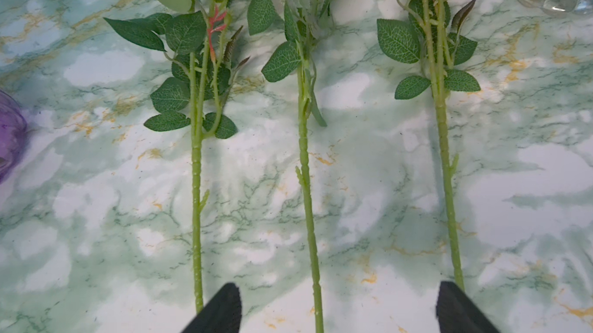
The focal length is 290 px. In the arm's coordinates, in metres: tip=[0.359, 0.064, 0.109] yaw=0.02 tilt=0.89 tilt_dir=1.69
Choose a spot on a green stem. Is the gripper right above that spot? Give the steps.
Green stem: at (304, 102)
Where the gripper would land: (351, 286)
Offset right in the image ≈ -0.029 m
Offset up in the image ≈ 0.110 m
Image right, in the arm's axes = (cos(yaw), sin(yaw)) = (cos(0.02), sin(0.02)) = (1.000, 0.020)
Image up, in the arm's axes = (-sin(yaw), cos(yaw)) = (-0.020, 1.000)
Move = offset right · image right + offset up · image up = -0.029 · (1.000, 0.020) + 0.110 · (-0.020, 1.000) = (-0.031, 0.109) m
New position = tip + move = (0.359, 0.064) + (-0.031, 0.109) = (0.328, 0.173) m
Distance to move = √((-0.031)² + 0.109²) = 0.113 m
Lined up (within 0.02 m)? 0.113 ≥ 0.02, so no
